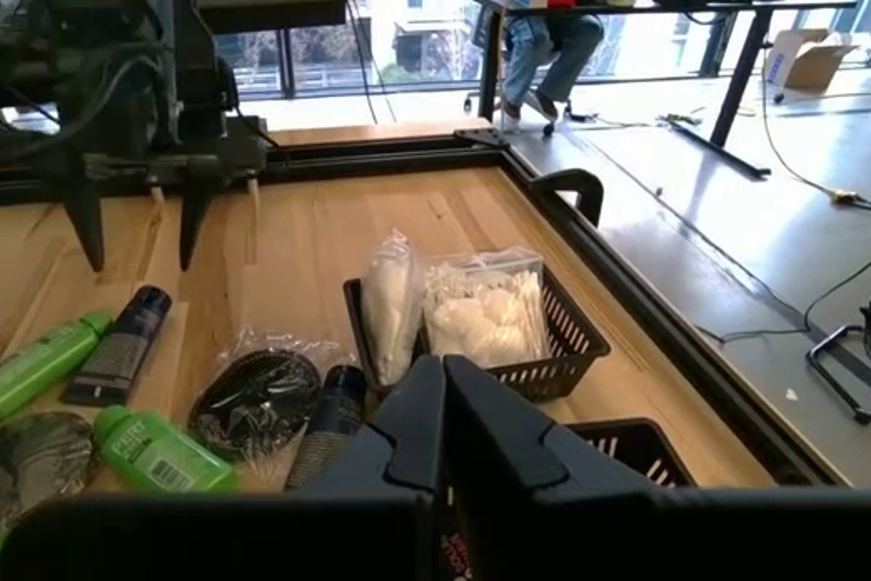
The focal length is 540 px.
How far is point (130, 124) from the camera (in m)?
0.319
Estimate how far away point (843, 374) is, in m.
1.526
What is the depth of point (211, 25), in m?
0.957
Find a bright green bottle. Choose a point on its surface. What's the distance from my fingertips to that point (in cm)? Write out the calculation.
Where the fingertips would meet: pixel (450, 373), depth ≈ 10.9 cm
Bright green bottle: pixel (44, 361), depth ≈ 37.0 cm
Ahead = object depth − fingertip depth = 37.0 − 10.9 = 26.1 cm
Right of the fingertips ≈ -25.4 cm
Down from the fingertips ≈ 3.7 cm
Straight-line distance = √(ahead² + right² + down²) = √(26.1² + (-25.4)² + 3.7²) = 36.6 cm
